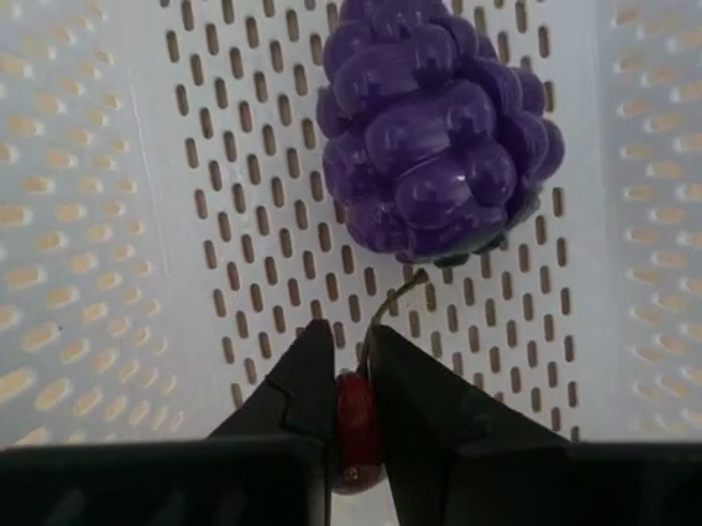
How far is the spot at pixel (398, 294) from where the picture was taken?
13.1 centimetres
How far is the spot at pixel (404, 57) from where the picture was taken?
8.9 centimetres
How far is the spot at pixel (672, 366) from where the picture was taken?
12.3 centimetres
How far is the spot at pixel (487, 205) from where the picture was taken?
8.9 centimetres
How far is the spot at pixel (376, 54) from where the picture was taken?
9.1 centimetres
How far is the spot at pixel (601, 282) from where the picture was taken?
12.9 centimetres
